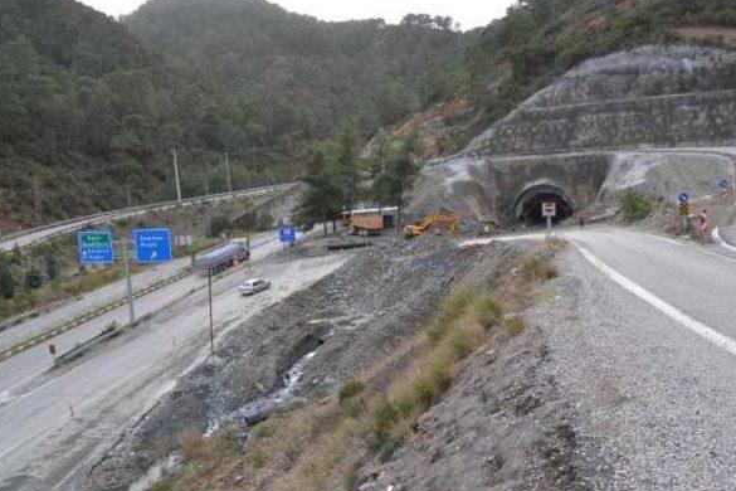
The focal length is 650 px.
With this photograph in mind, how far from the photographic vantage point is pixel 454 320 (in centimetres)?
1480

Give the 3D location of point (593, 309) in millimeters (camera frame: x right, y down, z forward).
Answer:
(4038, 1139, 11548)

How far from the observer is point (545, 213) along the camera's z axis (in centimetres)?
2676

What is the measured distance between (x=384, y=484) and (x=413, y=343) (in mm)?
8157

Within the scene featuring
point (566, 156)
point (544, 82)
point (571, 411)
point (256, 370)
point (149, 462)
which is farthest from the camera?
point (544, 82)

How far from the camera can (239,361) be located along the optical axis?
27041mm

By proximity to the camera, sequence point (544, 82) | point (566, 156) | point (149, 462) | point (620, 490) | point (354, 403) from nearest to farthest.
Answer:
point (620, 490), point (354, 403), point (149, 462), point (566, 156), point (544, 82)

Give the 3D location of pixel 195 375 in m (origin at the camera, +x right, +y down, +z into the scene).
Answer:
(-7.13, 5.39, 26.84)

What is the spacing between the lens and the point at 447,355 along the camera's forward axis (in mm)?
11677

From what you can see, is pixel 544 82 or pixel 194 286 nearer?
pixel 194 286

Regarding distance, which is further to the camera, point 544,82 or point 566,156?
point 544,82

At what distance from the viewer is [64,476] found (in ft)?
68.0

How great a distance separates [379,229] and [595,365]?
46648mm

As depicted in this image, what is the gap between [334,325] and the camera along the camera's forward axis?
29.3 m

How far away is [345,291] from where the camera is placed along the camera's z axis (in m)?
35.5

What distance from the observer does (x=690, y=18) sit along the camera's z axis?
218ft

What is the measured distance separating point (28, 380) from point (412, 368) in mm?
23989

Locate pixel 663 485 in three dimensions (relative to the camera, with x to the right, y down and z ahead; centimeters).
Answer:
(238, 193, 519)

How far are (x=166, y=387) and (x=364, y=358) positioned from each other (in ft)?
32.4

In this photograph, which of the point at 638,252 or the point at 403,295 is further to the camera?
the point at 403,295

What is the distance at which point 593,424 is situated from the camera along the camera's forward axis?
6.34 meters

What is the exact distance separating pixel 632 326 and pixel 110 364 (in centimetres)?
2691

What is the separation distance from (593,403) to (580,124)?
59001mm
